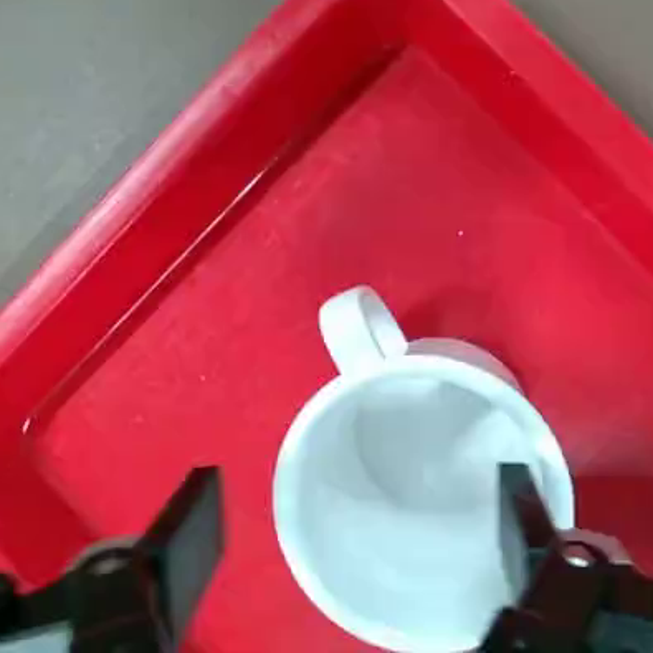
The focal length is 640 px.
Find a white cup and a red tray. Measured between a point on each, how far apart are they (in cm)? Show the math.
White cup: pixel (422, 495), depth: about 20.0 cm
Red tray: pixel (167, 290), depth: about 24.0 cm
Offset across the image: about 11.3 cm
Depth offset = 24.0 - 20.0 = 4.0 cm
Distance = sqrt(offset across the image^2 + depth offset^2) = sqrt(11.3^2 + 4.0^2) = 12.0 cm
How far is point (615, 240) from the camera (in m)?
0.217
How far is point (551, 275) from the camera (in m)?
0.221
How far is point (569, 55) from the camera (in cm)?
21.9
